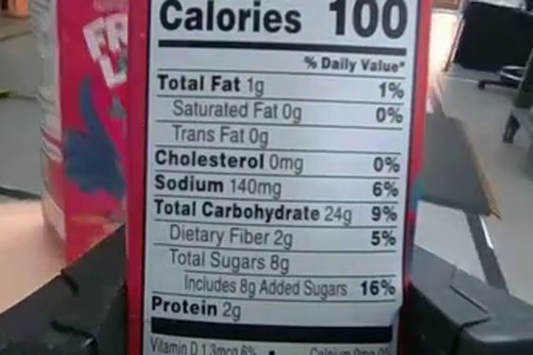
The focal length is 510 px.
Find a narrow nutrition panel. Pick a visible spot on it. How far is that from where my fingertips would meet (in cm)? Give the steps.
Where the fingertips would meet: at (250, 227), depth ~ 10.9 cm
Narrow nutrition panel: at (275, 253), depth ~ 6.9 cm
Forward = object depth - fingertip depth = 6.9 - 10.9 = -4.0 cm
Right of the fingertips ~ 0.0 cm
Down from the fingertips ~ -0.3 cm
Distance = sqrt(forward**2 + right**2 + down**2) = sqrt((-4.0)**2 + 0.0**2 + (-0.3)**2) = 4.0 cm
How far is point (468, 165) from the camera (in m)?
2.897
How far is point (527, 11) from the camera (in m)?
4.107
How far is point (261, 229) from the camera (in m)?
0.069
